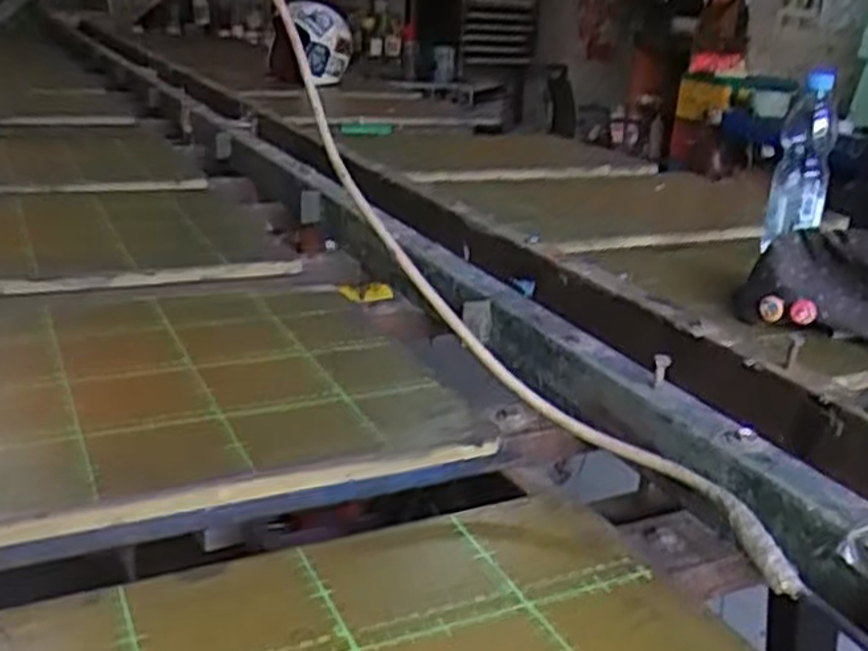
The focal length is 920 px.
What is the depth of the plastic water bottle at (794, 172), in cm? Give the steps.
Endpoints: (832, 70), (760, 253)
True size ≈ 24.5 cm
Size in pixels = sqrt((832 - 760)^2 + (253 - 70)^2) = 197 px
Depth = focal length * true size / size in pixels = 920 * 24.5 / 197 = 114.4 cm
